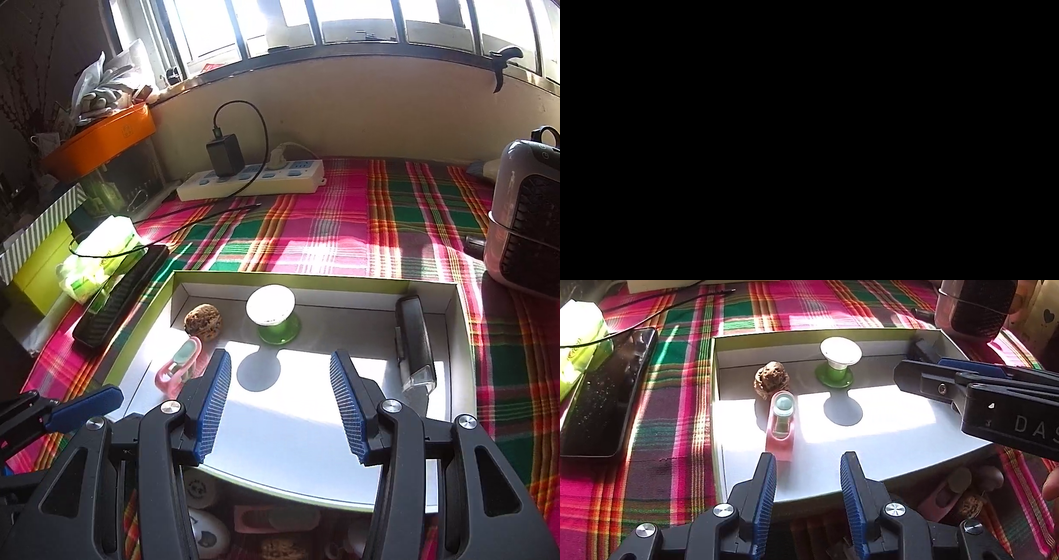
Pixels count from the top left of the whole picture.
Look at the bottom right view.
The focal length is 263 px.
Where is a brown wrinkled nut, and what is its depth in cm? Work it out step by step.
Location: (767, 376)
Endpoints: (755, 388), (785, 371)
Span in the image = sqrt((785 - 755)^2 + (388 - 371)^2) = 34 px
Actual span ≈ 2.6 cm
Distance from the camera = focal length * actual span / span in the image = 263 * 2.6 / 34 = 20.1 cm
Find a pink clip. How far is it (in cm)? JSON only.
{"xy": [781, 424], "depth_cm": 17.3}
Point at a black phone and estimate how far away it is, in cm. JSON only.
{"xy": [608, 393], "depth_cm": 18.1}
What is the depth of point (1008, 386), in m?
0.087
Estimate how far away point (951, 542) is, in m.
0.063
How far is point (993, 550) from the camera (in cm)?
5.1
